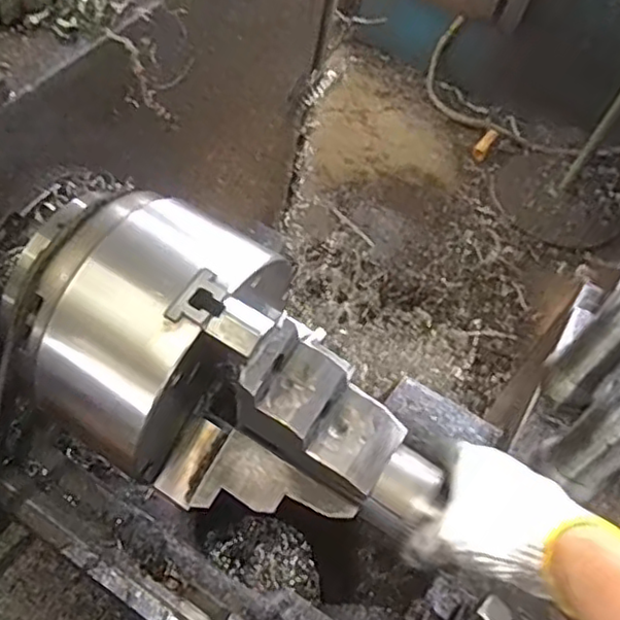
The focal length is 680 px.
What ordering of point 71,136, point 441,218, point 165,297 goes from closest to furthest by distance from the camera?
1. point 165,297
2. point 71,136
3. point 441,218

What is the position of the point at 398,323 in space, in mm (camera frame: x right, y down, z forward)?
(203, 42, 1714)

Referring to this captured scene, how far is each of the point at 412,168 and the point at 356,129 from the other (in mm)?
219

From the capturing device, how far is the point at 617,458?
544mm

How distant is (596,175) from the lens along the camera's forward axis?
2178mm

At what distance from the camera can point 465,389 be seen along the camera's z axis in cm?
170.9

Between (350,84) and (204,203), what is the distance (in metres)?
1.686

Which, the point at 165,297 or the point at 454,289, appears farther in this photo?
the point at 454,289

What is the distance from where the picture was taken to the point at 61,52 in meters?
0.481

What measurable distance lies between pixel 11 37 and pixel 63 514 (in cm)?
39.6

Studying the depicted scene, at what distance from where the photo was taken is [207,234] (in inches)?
19.33

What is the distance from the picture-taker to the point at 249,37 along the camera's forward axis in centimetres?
68.6

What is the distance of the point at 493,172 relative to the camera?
7.310ft

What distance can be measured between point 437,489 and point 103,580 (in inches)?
11.83

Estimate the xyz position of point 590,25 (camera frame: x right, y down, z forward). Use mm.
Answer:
(764, -786, 2116)

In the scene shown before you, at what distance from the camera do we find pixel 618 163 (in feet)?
7.324

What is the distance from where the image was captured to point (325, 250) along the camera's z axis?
5.987 feet

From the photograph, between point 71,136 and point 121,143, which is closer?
point 71,136

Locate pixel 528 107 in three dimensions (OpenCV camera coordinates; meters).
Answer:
(0.662, -0.621, 2.311)

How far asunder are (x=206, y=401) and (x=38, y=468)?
0.670 ft

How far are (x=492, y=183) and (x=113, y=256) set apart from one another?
1897mm

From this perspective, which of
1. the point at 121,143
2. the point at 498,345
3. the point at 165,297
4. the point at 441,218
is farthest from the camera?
the point at 441,218

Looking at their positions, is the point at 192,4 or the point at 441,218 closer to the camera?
the point at 192,4
